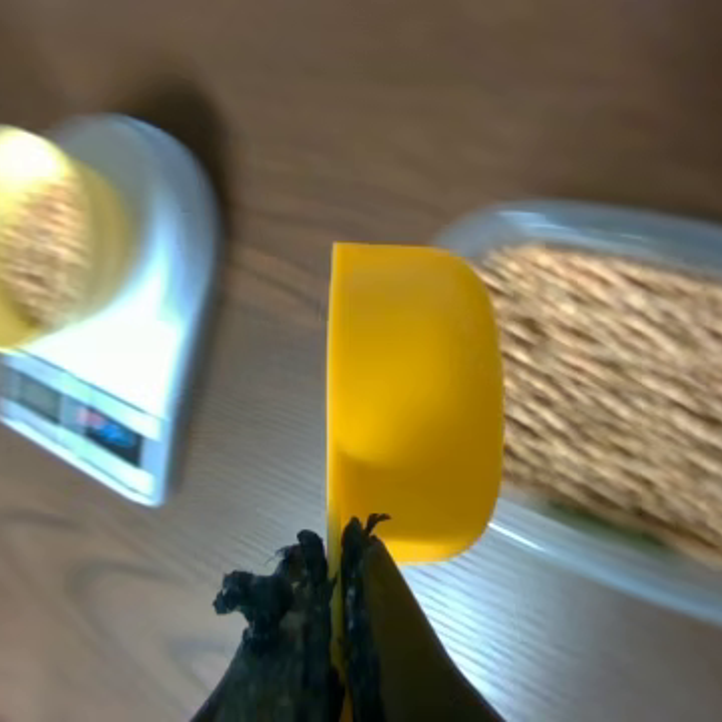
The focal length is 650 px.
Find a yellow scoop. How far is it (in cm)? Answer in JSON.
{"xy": [416, 380], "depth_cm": 11.5}
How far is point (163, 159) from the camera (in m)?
0.358
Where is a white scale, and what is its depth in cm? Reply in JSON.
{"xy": [91, 390], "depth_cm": 40.9}
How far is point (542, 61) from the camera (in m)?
0.290
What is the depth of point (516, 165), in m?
0.297
